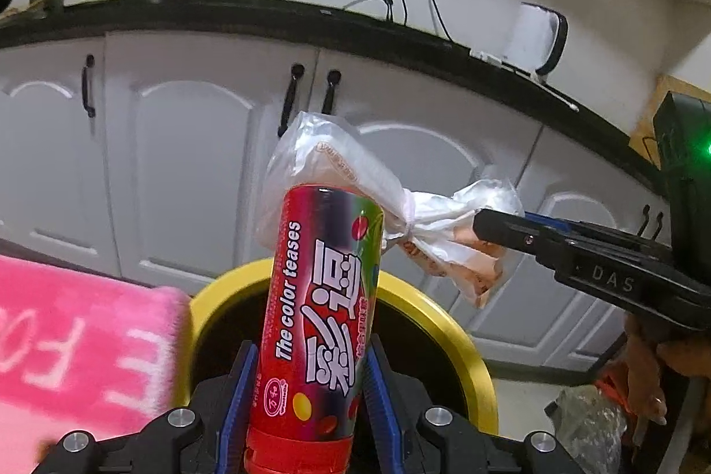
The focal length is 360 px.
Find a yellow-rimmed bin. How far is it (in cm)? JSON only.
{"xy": [455, 344], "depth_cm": 30.8}
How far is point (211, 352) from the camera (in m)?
0.291
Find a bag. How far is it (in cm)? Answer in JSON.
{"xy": [352, 170], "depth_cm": 16.0}
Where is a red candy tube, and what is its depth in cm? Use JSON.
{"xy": [315, 337], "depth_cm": 9.5}
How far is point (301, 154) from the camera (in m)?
0.156
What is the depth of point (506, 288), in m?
0.693
